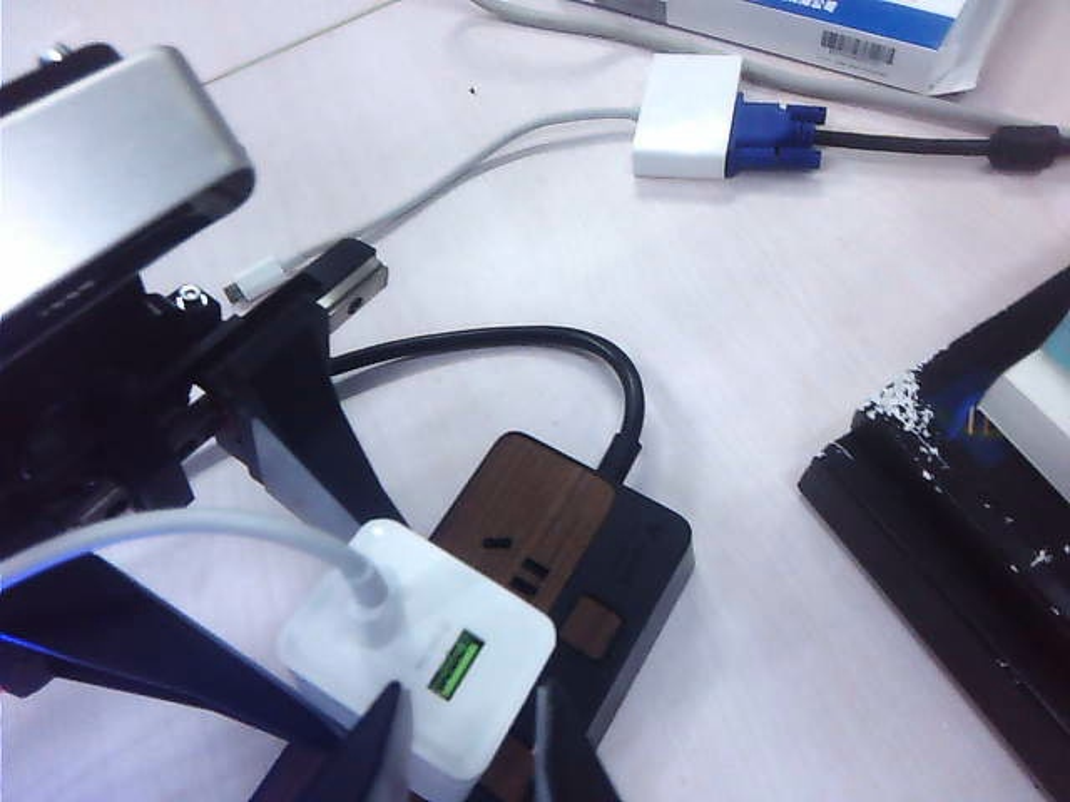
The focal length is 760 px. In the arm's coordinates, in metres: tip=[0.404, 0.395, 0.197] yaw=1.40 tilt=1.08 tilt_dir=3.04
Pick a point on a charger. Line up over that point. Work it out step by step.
Charger: at (420, 670)
Going straight down, the gripper lands at: (589, 784)
Gap right in the image: about -0.025 m
Gap up in the image: about 0.014 m
Image right, in the arm's axes = (cos(yaw), sin(yaw)) = (cos(1.40), sin(1.40)) = (0.170, 0.985)
Image up, in the arm's axes = (-sin(yaw), cos(yaw)) = (-0.985, 0.170)
Move = gap right * image right + gap up * image up = -0.025 * (0.170, 0.985) + 0.014 * (-0.985, 0.170) = (-0.018, -0.022) m
Goal = tip + move = (0.404, 0.395) + (-0.018, -0.022) = (0.386, 0.373) m
Length of the move = sqrt((-0.018)^2 + (-0.022)^2) = 0.028 m
Already lined up (within 0.02 m)? 0.028 >= 0.02, so no
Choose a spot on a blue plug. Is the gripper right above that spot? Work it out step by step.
Blue plug: at (768, 136)
Going straight down, the gripper lands at: (589, 784)
Gap right in the image: about 0.080 m
Gap up in the image: about 0.238 m
Image right, in the arm's axes = (cos(yaw), sin(yaw)) = (cos(1.40), sin(1.40)) = (0.170, 0.985)
Image up, in the arm's axes = (-sin(yaw), cos(yaw)) = (-0.985, 0.170)
Move = gap right * image right + gap up * image up = 0.080 * (0.170, 0.985) + 0.238 * (-0.985, 0.170) = (-0.221, 0.119) m
Goal = tip + move = (0.404, 0.395) + (-0.221, 0.119) = (0.183, 0.514) m
Length of the move = sqrt((-0.221)^2 + 0.119^2) = 0.251 m
Lined up (within 0.02 m)? 0.251 >= 0.02, so no
